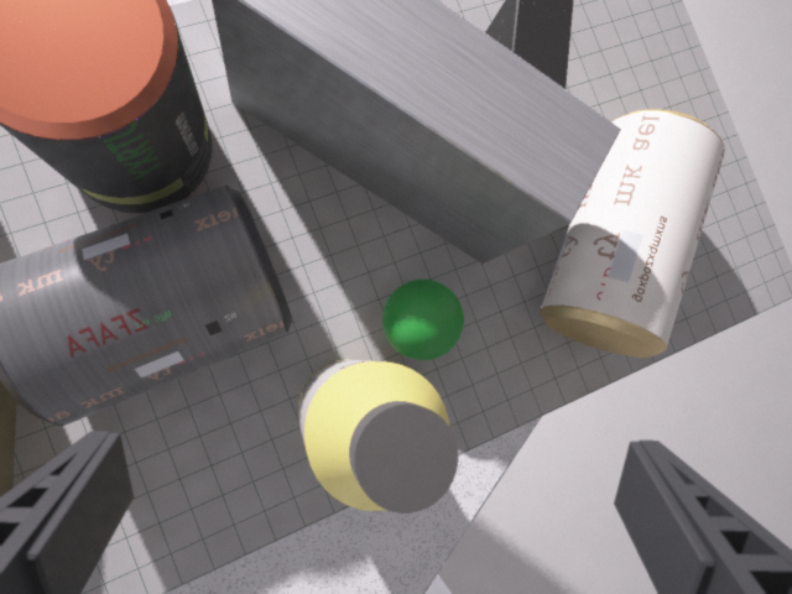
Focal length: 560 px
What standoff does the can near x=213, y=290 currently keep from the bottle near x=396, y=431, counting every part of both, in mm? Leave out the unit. 25
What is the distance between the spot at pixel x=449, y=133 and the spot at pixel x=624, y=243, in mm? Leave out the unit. 116
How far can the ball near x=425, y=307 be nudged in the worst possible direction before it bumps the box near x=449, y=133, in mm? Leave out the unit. 29
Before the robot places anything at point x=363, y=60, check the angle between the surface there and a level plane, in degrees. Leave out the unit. 0
